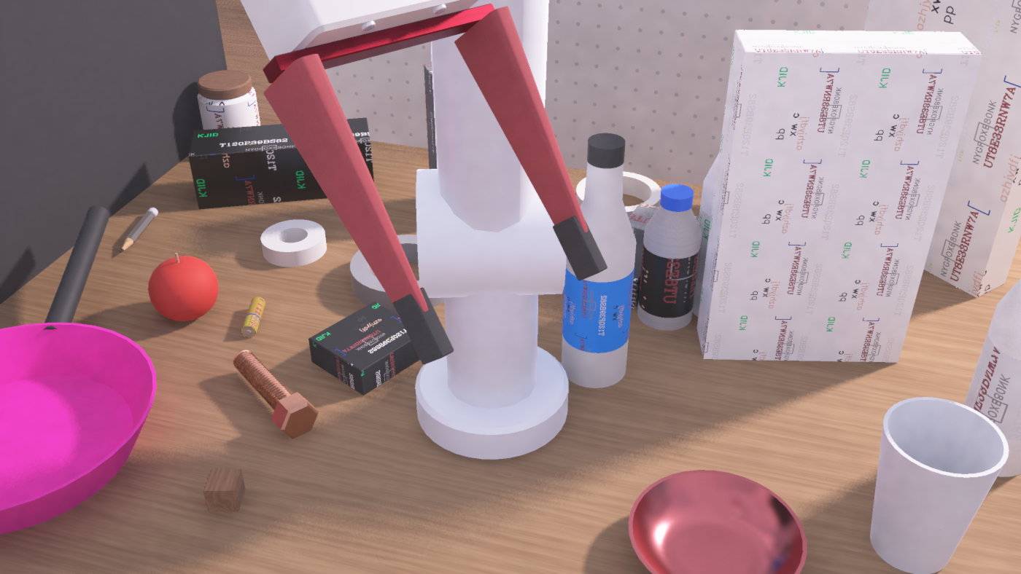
The range from the camera to the bottle seen at (607, 290) is 33.3 in.
Of the two, the point at (732, 399) and the cup seen at (925, 495), the farther is the point at (732, 399).
The image puts the point at (854, 216) at a depth of 33.4 in.
From the viewpoint of this photo, the point at (492, 110) is 16.0 in away.
The box seen at (257, 165) lies at roughly 45.6 in from the camera.
